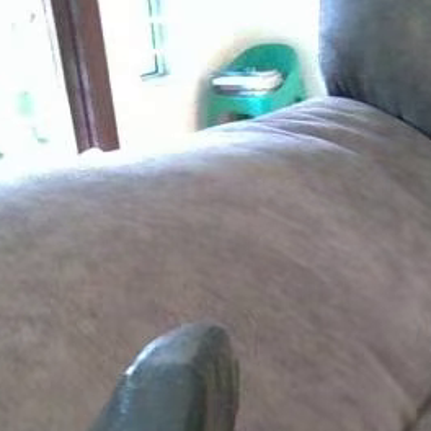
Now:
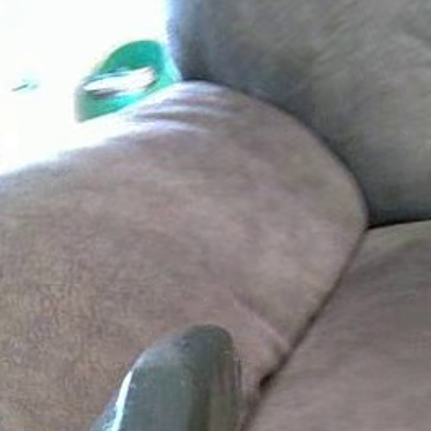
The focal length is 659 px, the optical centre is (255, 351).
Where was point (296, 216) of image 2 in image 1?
out of view
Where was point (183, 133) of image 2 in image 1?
[331, 153]
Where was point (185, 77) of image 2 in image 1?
[332, 92]
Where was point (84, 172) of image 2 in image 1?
[226, 183]
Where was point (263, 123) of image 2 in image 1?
[415, 153]
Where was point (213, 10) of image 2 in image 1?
[379, 24]
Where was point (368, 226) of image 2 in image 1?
out of view
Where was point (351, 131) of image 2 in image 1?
out of view
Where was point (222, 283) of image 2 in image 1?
[360, 334]
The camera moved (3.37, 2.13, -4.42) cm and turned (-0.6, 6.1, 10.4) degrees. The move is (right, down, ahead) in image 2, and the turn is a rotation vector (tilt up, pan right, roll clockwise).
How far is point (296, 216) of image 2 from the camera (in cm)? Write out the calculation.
In image 1: out of view, so can't triangulate
Depth by eye ≈ 49.4 cm
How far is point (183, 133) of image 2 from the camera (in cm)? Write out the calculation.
In image 1: (331, 153)
Lens distortion: small
Without the rotation = (331, 153) rotated by (0.6, -6.1, -10.4) degrees = (224, 142)
Disparity in x = 224 − 183 = 41 px
Pixels from centre = 224 − 255 = -31 px
Depth = (focal length × move right − pixels from centre × move ahead) ÷ disparity = (659 × 3.37 − (-31) × (-4.42)) ÷ 41 = (2220.83 − 137.02) ÷ 41 = 2083.81 ÷ 41 = 50.8 cm
